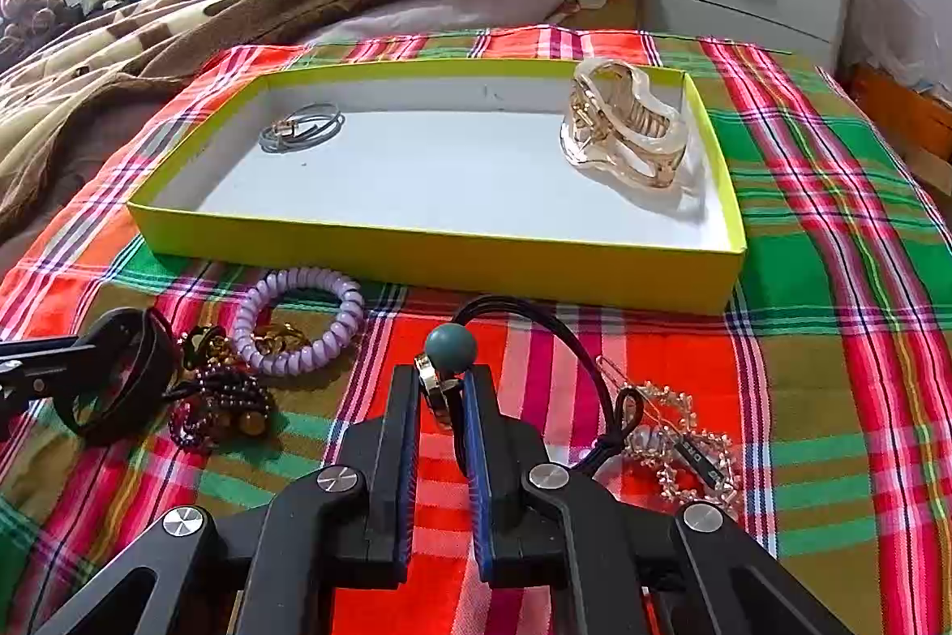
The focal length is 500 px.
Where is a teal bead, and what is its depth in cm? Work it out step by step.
Pixel: (450, 346)
Edge pixels: (430, 362), (472, 334)
Span in pixels = √((472 − 430)² + (362 − 334)²) = 50 px
Physical span ≈ 1.2 cm
Depth = focal length × physical span / span in pixels = 500 × 1.2 / 50 = 12.0 cm
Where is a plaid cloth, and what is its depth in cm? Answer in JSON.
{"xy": [855, 364], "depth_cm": 13.7}
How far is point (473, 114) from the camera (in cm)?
28.7
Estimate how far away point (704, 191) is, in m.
0.202
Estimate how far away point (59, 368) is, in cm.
15.3
